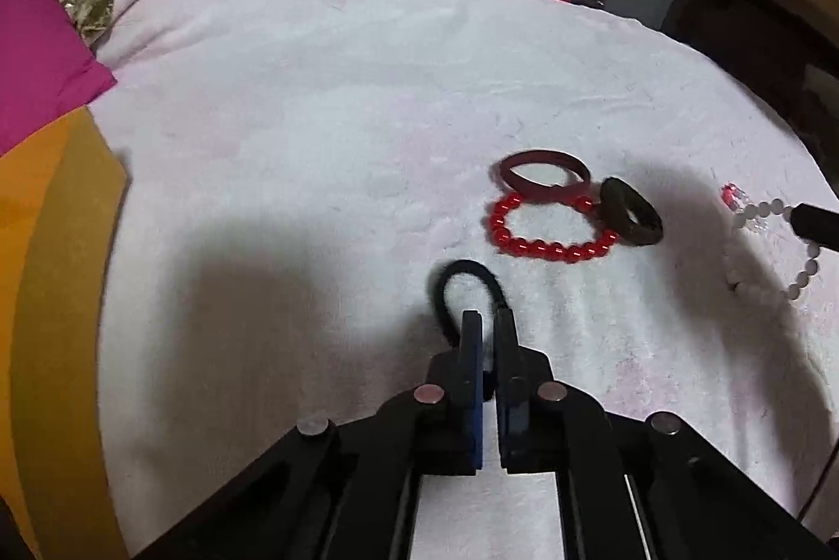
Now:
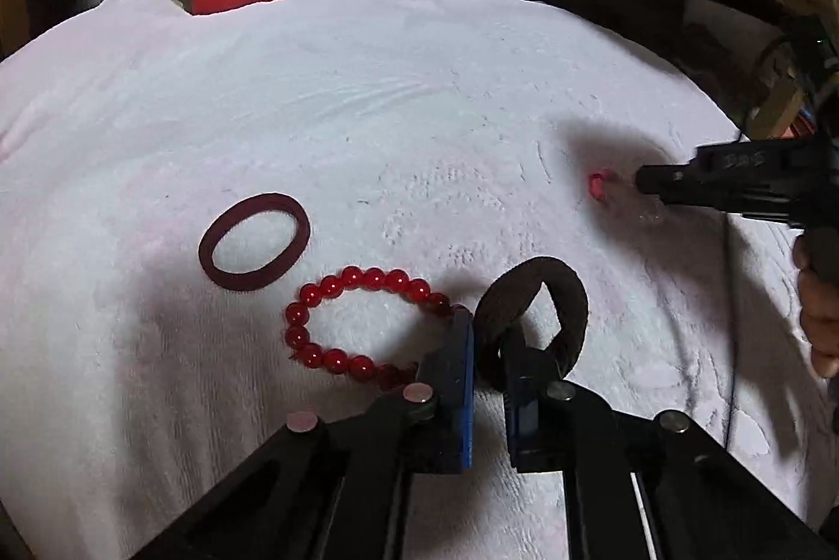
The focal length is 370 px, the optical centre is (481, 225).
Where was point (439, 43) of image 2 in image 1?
[628, 68]
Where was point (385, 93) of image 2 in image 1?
[604, 98]
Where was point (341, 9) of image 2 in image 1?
[538, 14]
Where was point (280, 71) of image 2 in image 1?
[510, 55]
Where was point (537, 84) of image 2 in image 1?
[702, 121]
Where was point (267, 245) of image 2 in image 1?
[549, 184]
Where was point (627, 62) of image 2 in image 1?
[759, 117]
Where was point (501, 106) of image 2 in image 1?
[682, 132]
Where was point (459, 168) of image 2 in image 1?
[666, 169]
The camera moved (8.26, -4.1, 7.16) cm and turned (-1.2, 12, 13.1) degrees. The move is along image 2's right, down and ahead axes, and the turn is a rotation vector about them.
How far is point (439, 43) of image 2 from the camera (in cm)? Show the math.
Same point in image 1: (628, 68)
Lens distortion: too large to triangulate
Estimated depth ~ 31.8 cm
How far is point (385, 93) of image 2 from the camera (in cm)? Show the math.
Same point in image 1: (604, 98)
Lens distortion: too large to triangulate
Estimated depth ~ 24.1 cm
